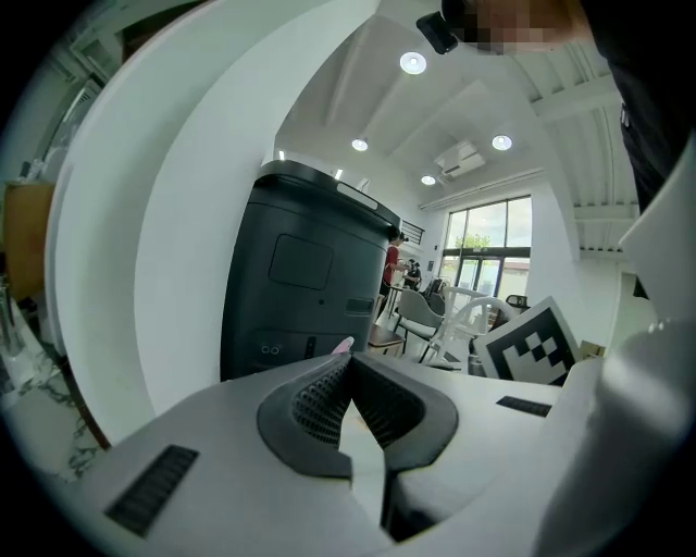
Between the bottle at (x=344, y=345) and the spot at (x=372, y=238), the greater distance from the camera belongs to the spot at (x=372, y=238).
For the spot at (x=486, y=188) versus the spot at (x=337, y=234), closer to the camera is the spot at (x=337, y=234).
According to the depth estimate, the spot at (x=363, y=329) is 587 mm from the camera.
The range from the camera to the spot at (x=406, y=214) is 5596 mm.
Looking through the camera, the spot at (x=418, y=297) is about 1427 mm away.
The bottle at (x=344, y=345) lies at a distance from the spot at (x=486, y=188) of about 5897 mm.
